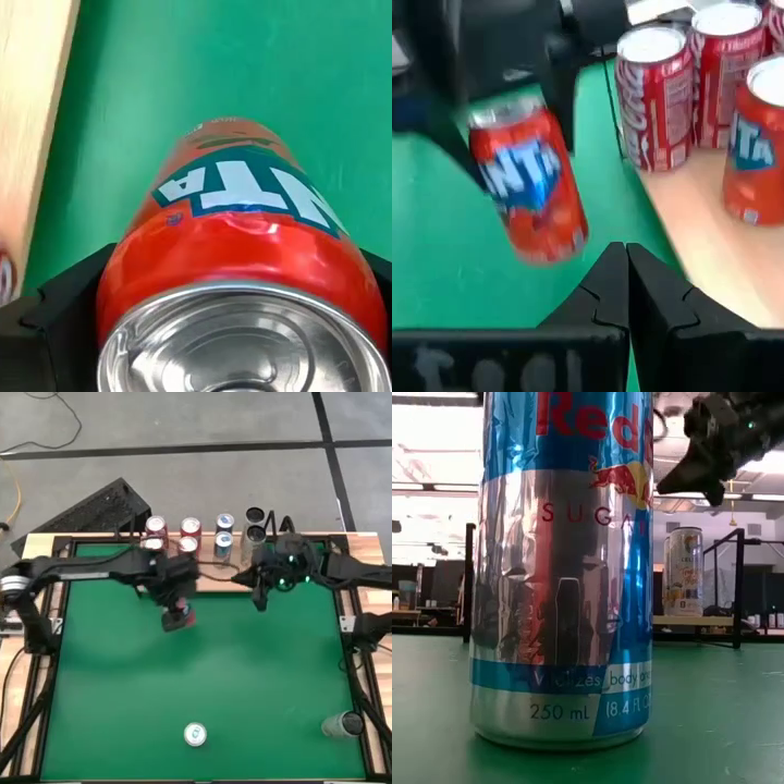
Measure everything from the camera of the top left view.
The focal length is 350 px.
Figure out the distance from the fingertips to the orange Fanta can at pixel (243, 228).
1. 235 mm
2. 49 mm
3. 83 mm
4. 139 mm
2. 49 mm
